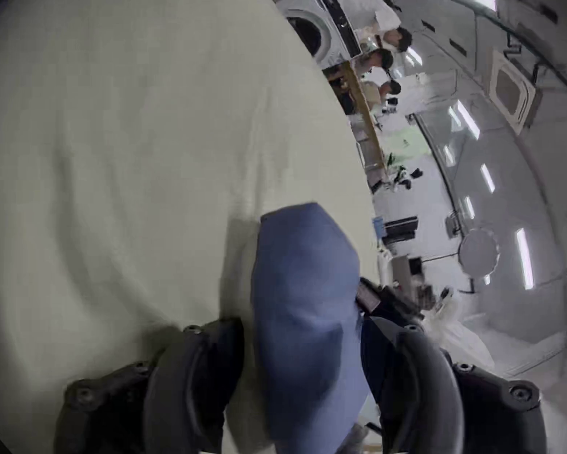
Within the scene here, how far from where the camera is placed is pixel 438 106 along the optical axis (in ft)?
15.755

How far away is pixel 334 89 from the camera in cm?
190.0

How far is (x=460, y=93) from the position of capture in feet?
13.374

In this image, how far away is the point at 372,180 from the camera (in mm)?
4250

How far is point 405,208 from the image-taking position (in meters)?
4.803

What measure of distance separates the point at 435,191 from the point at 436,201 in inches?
11.08

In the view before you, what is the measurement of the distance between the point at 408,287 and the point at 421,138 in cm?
373.2

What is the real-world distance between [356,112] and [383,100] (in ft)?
1.308

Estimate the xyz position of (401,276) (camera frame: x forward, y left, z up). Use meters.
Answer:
(3.171, -2.065, -0.883)

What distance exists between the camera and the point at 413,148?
419.3 cm

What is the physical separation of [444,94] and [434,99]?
1.333 ft

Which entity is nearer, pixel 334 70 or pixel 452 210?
pixel 334 70

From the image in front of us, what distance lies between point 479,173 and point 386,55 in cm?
524.4

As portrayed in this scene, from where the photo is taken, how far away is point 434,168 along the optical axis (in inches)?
190.44

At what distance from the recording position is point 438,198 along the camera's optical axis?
4.697 meters

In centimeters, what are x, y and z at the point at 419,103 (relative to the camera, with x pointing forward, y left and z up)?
(493.3, -431.8, 403.6)

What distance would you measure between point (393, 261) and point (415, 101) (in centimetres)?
537.4

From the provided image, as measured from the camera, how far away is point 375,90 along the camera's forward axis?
1.566 metres

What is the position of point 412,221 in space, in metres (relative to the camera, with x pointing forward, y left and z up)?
(4.759, -3.400, 0.147)
